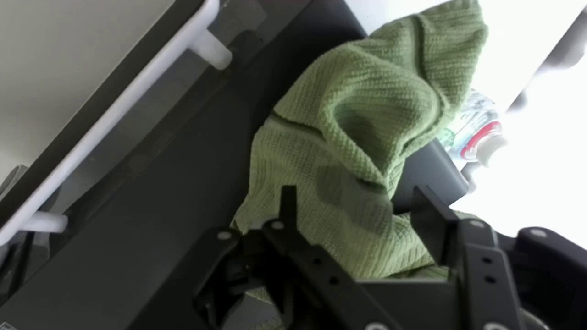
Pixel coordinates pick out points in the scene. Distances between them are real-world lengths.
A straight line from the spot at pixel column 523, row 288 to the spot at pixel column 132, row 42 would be 37.0 centimeters long.
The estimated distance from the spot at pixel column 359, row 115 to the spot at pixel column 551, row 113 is 32.4 centimeters.
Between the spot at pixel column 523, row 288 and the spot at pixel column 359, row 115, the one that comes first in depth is the spot at pixel column 523, row 288.
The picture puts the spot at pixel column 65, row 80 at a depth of 34.7 centimeters.
